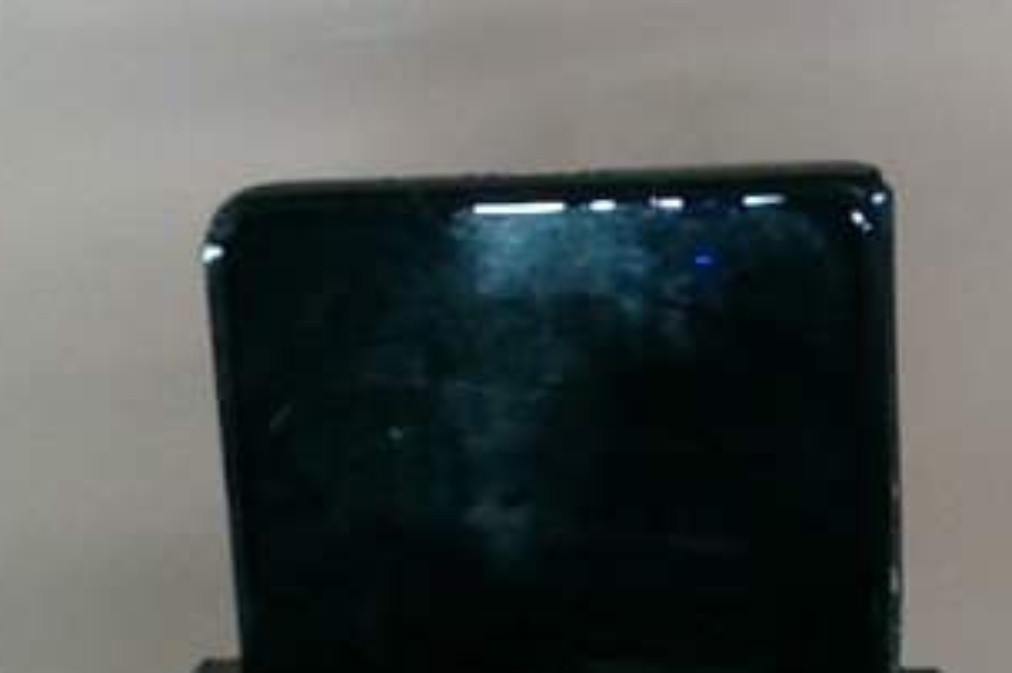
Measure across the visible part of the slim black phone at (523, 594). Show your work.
Physical span: about 7.0 cm
Opposite edges: (242, 601), (897, 586)
Apparent span = sqrt((897 - 242)^2 + (601 - 586)^2) = 655 px
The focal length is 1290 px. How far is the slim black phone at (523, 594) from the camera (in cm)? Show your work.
Distance from the camera = focal length * physical span / apparent span = 1290 * 7.0 / 655 = 13.8 cm
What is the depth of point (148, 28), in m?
0.334
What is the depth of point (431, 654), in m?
0.136
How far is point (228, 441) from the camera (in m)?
0.137
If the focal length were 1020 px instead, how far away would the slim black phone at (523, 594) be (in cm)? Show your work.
Distance from the camera = focal length * physical span / apparent span = 1020 * 7.0 / 655 = 10.9 cm
